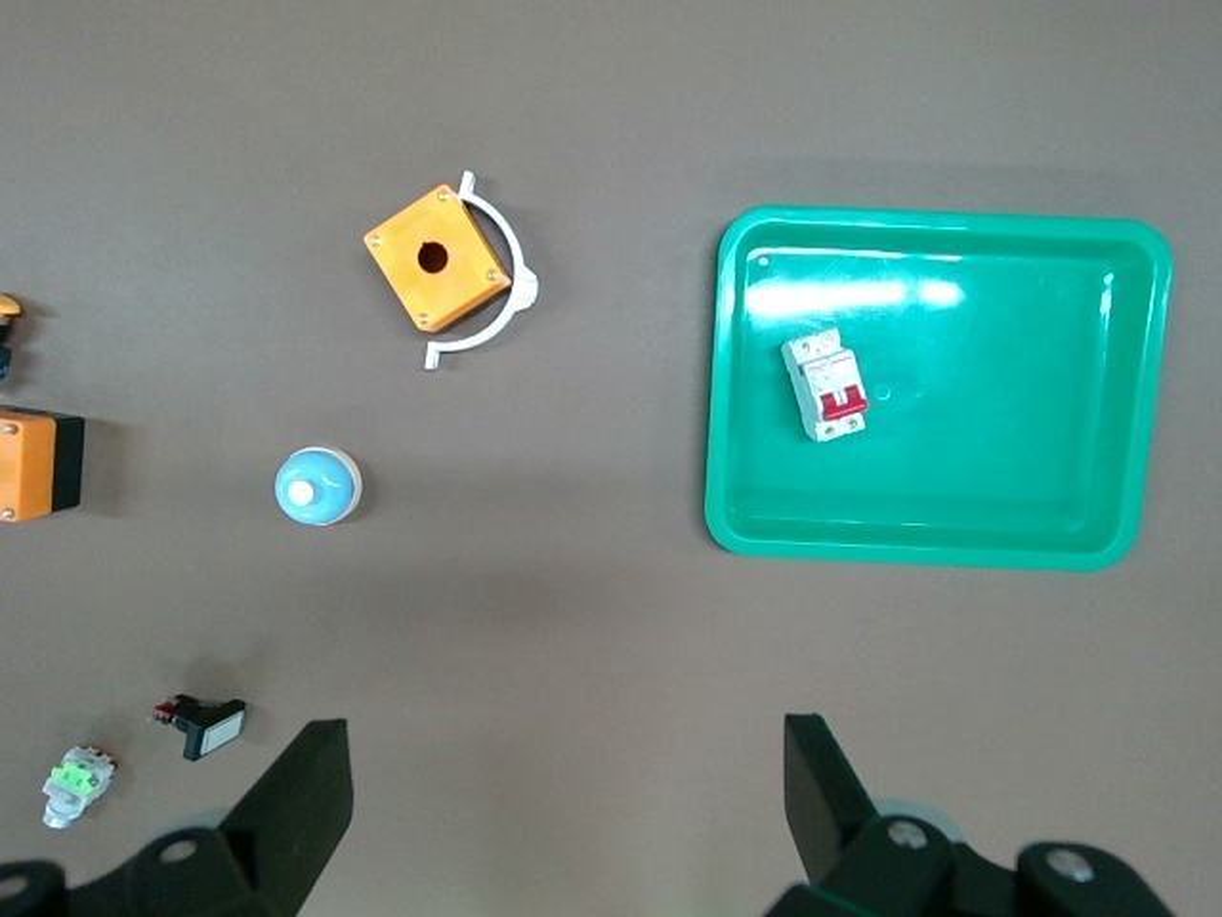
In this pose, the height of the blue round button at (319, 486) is 4.0 cm.
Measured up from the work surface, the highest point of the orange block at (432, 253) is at 6.4 cm.
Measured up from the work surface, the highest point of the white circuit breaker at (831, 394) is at 7.1 cm.
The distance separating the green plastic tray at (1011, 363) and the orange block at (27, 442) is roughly 75.3 cm.
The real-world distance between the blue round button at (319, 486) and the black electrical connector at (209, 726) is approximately 22.1 cm.
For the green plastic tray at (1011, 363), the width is 32.9 cm.
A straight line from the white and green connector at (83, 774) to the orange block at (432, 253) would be 53.3 cm long.
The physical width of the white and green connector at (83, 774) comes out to 4.2 cm.
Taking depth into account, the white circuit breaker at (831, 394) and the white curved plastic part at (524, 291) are 24.1 cm apart.
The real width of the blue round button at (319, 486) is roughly 6.3 cm.
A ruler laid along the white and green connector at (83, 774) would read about 7.3 cm.
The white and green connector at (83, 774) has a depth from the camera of 62.2 cm.
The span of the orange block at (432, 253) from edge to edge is 7.3 cm.
